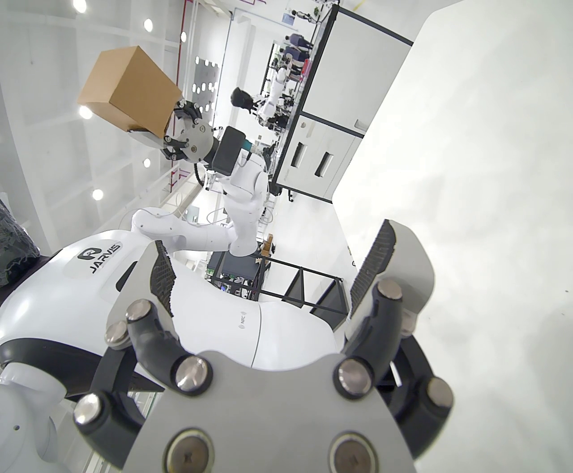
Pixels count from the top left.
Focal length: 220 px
How far is point 345,271 from where the picture was taken (cm)?
199.6 centimetres.

How far is point 371,319 from where the picture was taken (cm)?
6.9 centimetres.

How far is point 350,228 from where the picture was taken (cm)?
62.3 centimetres.

How far is point 389,174 from where the picture was taken (cm)?
51.5 centimetres.

How far is point 485,362 from where the picture was taken (cm)?
21.8 centimetres.

How far is point 49,234 from where the picture was taken (cm)?
342.1 centimetres.

How far is point 485,362 away from point 345,271 (cm)?
183.8 centimetres.

how far is point 389,174 from point 371,319 in real life
I need it in cm.
52.6 centimetres.

